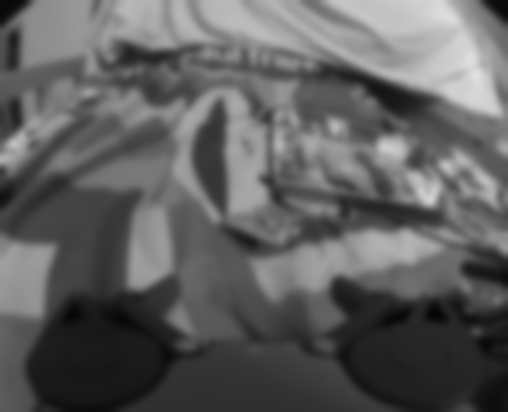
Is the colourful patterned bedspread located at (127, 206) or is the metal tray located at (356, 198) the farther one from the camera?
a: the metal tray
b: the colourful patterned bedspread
a: the metal tray
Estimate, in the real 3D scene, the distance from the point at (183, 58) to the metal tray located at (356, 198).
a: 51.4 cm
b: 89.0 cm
a: 51.4 cm
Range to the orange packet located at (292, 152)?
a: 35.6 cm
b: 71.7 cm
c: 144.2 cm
a: 35.6 cm
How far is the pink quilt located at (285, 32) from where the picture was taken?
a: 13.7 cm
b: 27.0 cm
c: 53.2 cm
c: 53.2 cm
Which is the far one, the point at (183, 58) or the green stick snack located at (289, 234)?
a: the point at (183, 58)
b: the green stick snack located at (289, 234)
a: the point at (183, 58)
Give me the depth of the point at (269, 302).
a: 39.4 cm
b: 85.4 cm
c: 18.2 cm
c: 18.2 cm
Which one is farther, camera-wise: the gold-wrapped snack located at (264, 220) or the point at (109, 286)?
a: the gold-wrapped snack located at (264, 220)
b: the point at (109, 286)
a: the gold-wrapped snack located at (264, 220)
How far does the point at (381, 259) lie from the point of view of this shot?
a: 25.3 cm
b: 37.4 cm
a: 25.3 cm
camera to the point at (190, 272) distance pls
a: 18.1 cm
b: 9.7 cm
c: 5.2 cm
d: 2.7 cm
a: 18.1 cm
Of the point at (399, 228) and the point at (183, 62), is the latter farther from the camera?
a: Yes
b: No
a: Yes
